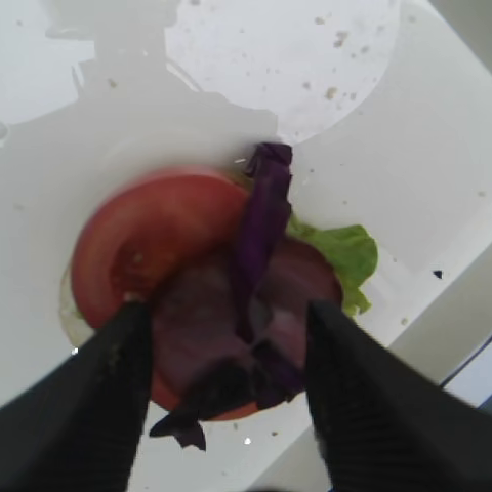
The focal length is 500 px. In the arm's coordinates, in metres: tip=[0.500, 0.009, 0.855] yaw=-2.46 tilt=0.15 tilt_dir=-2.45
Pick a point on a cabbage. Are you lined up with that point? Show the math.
Cabbage: at (256, 257)
Spot straight below the gripper: (217, 289)
Gap right in the picture ~ 0.011 m
Gap up in the picture ~ 0.010 m
Picture right, in the arm's axes = (cos(yaw), sin(yaw)) = (cos(-2.46), sin(-2.46)) = (-0.777, -0.630)
Picture up, in the arm's axes = (-sin(yaw), cos(yaw)) = (0.630, -0.777)
Move = gap right * picture right + gap up * picture up = 0.011 * (-0.777, -0.630) + 0.010 * (0.630, -0.777) = (-0.002, -0.015) m
New position = tip + move = (0.500, 0.009) + (-0.002, -0.015) = (0.498, -0.006) m
Length of the move = sqrt((-0.002)**2 + (-0.015)**2) = 0.015 m
Lined up (within 0.02 m)? 0.015 < 0.02, so yes
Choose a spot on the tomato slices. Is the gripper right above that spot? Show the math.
Tomato slices: at (149, 241)
Spot straight below the gripper: (217, 289)
Gap right in the picture ~ -0.018 m
Gap up in the picture ~ 0.013 m
Picture right, in the arm's axes = (cos(yaw), sin(yaw)) = (cos(-2.46), sin(-2.46)) = (-0.777, -0.630)
Picture up, in the arm's axes = (-sin(yaw), cos(yaw)) = (0.630, -0.777)
Move = gap right * picture right + gap up * picture up = -0.018 * (-0.777, -0.630) + 0.013 * (0.630, -0.777) = (0.022, 0.001) m
New position = tip + move = (0.500, 0.009) + (0.022, 0.001) = (0.522, 0.010) m
Length of the move = sqrt(0.022**2 + 0.001**2) = 0.022 m
Lined up (within 0.02 m)? 0.022 >= 0.02, so no
